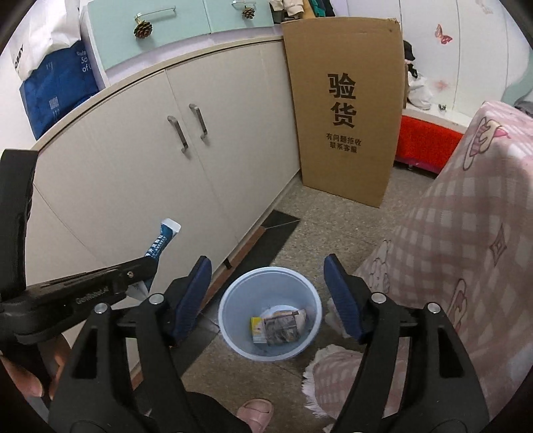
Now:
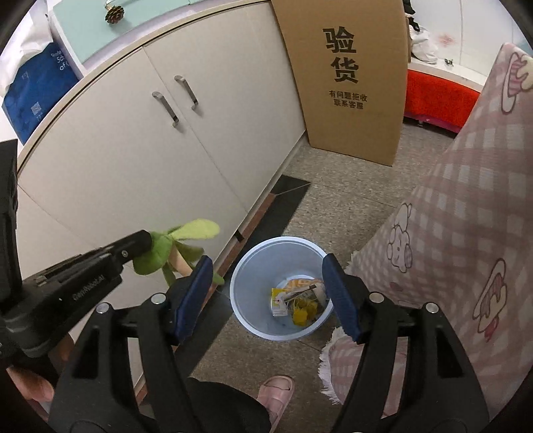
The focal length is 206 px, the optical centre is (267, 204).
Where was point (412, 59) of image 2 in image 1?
[407, 105]
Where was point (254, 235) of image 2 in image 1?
[242, 265]
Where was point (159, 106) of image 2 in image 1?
[172, 130]
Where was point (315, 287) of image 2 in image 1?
[297, 314]
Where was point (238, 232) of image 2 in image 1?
[227, 260]
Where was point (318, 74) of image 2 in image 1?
[318, 117]
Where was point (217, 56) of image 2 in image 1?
[230, 90]
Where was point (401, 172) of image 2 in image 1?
[387, 213]
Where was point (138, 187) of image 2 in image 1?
[142, 203]
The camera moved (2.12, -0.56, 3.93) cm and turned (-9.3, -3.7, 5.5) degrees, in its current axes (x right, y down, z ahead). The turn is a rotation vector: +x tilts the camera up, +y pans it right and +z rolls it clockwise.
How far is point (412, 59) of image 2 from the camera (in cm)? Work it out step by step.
Match in image 1: (407, 105)
Lens distortion: too large to triangulate
Depth by eye ≈ 62.8 cm
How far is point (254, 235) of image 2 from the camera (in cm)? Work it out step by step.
Match in image 1: (242, 265)
Lens distortion: small
Corrected for the turn = (242, 265) rotated by (9.3, 3.7, -5.5) degrees = (260, 231)
Shift in x = 260 - 254 = 6 px, too small to triangulate
Depth by eye ≈ 82.3 cm
